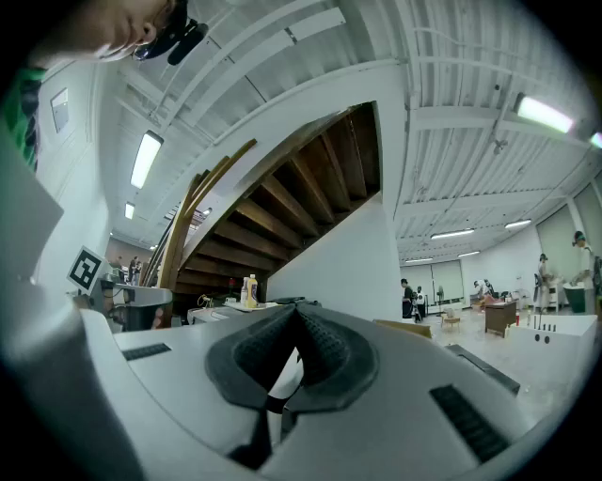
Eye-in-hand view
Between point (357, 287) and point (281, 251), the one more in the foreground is point (357, 287).
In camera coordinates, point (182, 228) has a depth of 125cm.
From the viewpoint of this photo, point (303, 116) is 88cm away.
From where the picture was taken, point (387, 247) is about 161cm away.
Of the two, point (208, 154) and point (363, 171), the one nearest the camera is point (208, 154).
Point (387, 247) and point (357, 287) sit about 61cm from each other.
